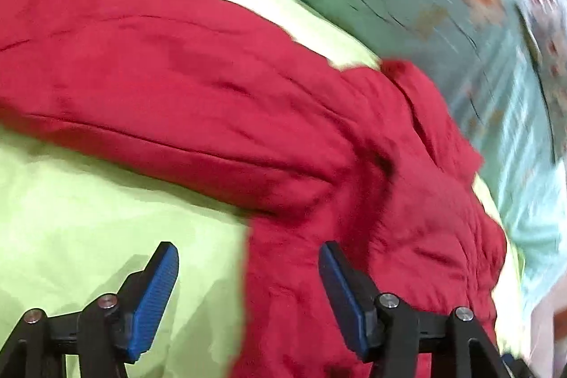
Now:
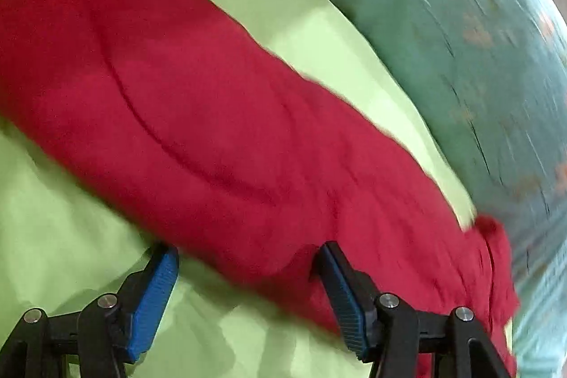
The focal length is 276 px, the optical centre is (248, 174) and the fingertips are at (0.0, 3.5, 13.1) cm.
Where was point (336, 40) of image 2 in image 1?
out of view
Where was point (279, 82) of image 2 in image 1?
out of view
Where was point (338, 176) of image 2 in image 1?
[70, 23]
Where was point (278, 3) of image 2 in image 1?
out of view
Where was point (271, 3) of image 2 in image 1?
out of view
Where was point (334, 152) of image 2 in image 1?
[74, 10]
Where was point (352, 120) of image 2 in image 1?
out of view
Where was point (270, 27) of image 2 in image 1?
out of view
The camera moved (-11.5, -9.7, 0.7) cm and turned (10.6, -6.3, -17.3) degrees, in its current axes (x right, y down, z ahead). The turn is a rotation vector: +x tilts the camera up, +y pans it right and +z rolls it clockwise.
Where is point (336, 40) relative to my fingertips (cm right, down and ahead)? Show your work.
Same point in image 1: out of view, so can't triangulate
Depth by eye ≈ 27.1 cm
Right of the camera ≈ 9.8 cm
Down from the camera ≈ -15.0 cm
From the fingertips = (right, down, depth) - fingertips = (9.8, -15.0, 27.1) - (0.0, 3.5, 13.1) = (9.8, -18.5, 14.0) cm
Between the fingers? no
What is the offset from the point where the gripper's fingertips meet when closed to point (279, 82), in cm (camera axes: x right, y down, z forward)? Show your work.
Same point in image 1: out of view, so can't triangulate
Depth by eye ≈ 14.9 cm
Right of the camera ≈ 1.7 cm
Down from the camera ≈ -5.2 cm
From the fingertips = (right, down, depth) - fingertips = (1.7, -5.2, 14.9) - (0.0, 3.5, 13.1) = (1.7, -8.7, 1.8) cm
Between the fingers? no
